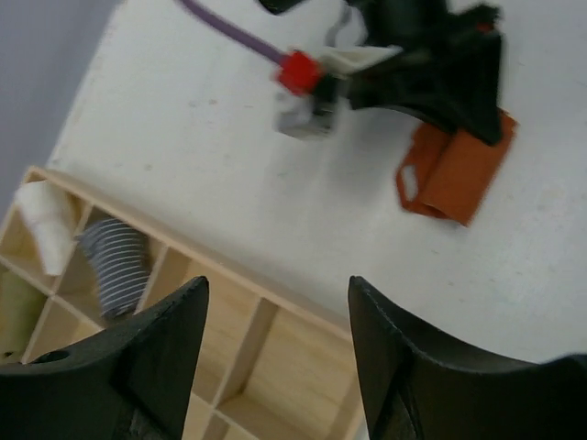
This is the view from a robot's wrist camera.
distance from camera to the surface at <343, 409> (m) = 0.314
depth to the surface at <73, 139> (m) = 0.464
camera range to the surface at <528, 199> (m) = 0.294
